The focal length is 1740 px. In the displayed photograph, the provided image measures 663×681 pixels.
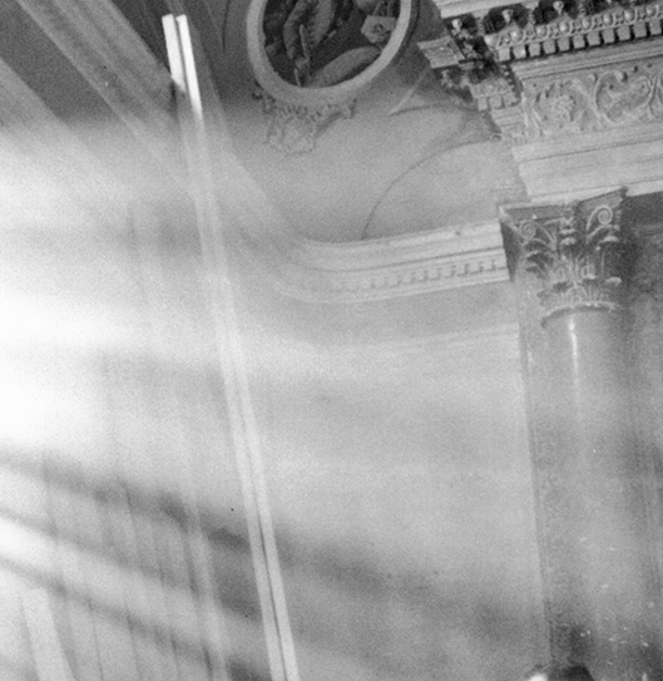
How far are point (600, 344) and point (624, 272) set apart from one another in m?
0.44

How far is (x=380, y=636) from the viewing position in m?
9.08

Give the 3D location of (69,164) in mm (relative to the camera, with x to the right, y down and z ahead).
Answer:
(-1193, -799, 7934)

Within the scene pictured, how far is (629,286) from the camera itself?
27.9 feet

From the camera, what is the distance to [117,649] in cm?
680

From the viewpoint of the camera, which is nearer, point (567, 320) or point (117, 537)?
point (117, 537)

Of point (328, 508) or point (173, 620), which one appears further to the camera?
point (328, 508)

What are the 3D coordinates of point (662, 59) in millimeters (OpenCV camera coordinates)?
(1615, -1370, 8559)

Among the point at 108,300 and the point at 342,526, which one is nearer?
the point at 108,300

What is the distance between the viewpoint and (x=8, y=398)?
6.88m

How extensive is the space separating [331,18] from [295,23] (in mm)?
207

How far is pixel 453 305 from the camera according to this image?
956cm

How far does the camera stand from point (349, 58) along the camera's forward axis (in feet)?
32.1

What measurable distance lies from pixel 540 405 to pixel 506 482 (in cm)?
94

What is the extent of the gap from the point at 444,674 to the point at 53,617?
2.96 metres

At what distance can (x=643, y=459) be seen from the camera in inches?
318

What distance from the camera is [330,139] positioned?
9.76 meters

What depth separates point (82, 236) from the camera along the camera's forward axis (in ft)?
25.9

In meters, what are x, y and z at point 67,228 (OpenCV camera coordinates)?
(-1.18, -0.50, 7.79)

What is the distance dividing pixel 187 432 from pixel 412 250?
2.13m

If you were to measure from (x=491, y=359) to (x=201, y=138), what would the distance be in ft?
6.50
